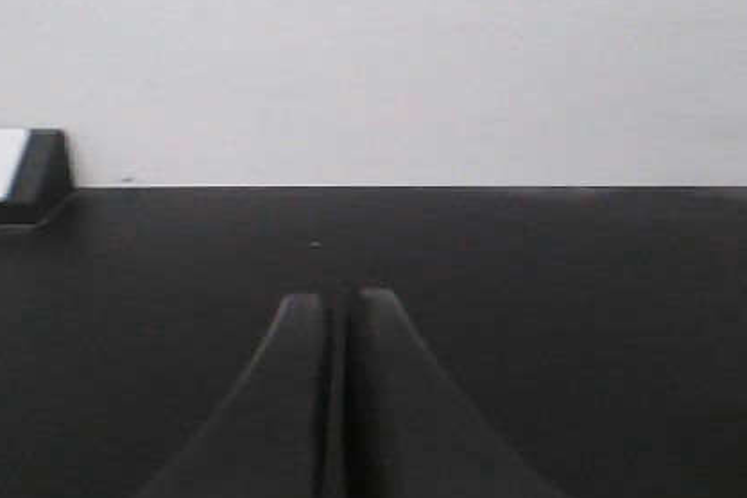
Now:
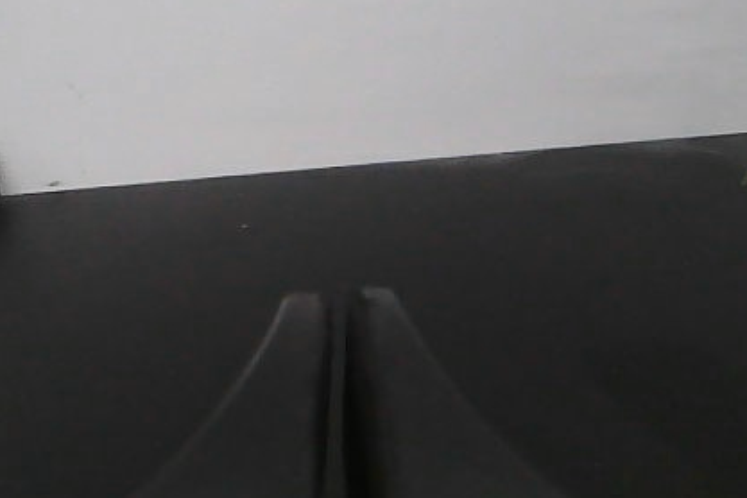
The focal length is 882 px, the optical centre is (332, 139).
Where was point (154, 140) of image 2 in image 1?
[229, 145]
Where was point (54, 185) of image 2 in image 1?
[128, 181]
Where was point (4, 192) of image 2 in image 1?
[78, 184]
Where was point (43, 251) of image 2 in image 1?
[114, 252]
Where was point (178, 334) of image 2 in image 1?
[244, 355]
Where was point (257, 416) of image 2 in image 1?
on the gripper
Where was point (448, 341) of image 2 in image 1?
[521, 392]
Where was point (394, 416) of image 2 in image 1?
on the gripper
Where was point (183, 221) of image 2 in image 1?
[253, 232]
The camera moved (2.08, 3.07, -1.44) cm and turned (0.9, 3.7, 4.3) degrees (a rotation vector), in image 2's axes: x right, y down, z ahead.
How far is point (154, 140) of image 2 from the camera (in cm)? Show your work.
Same point in image 1: (229, 145)
Lens distortion: small
Without the rotation = (229, 145) rotated by (-0.9, -3.7, -4.3) degrees = (172, 169)
Shift in y = 169 - 140 = 29 px
Pixels from centre = 169 - 139 = 30 px
Depth = (focal length * move down - pixels from centre * move ahead) / shift = (882 * 3.07 - 30 * (-1.44)) / 29 = (2707.74 - (-43.2)) / 29 = 2750.94 / 29 = 94.9 cm
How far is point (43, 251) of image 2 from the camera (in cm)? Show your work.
Same point in image 1: (114, 252)
Lens distortion: small
Without the rotation = (114, 252) rotated by (-0.9, -3.7, -4.3) degrees = (62, 287)
Shift in y = 287 - 251 = 36 px
Pixels from centre = 287 - 139 = 148 px
Depth = (focal length * move down - pixels from centre * move ahead) / shift = (882 * 3.07 - 148 * (-1.44)) / 36 = (2707.74 - (-213.12)) / 36 = 2920.86 / 36 = 81.1 cm
